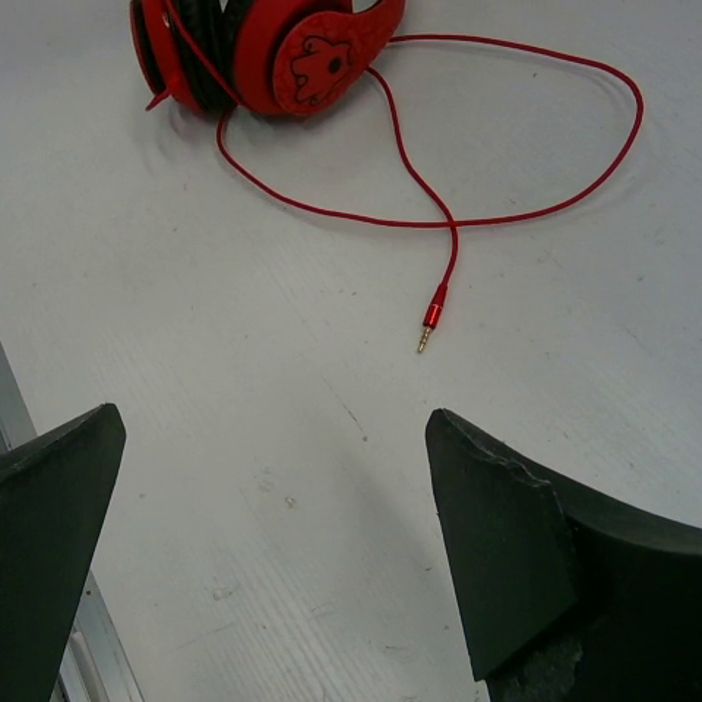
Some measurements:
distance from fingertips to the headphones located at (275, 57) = 24.9 centimeters
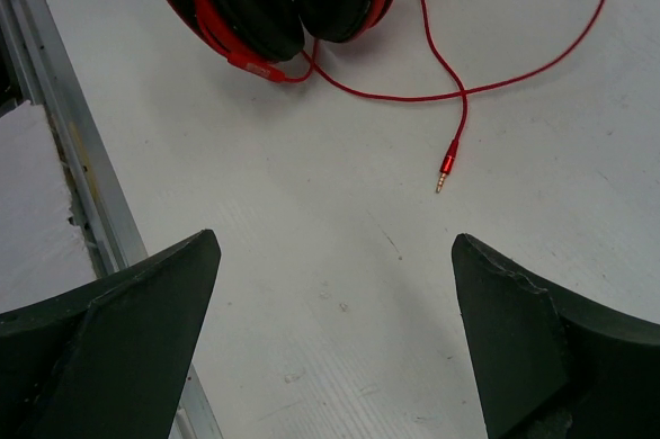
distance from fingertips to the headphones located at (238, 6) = 19.7 centimeters
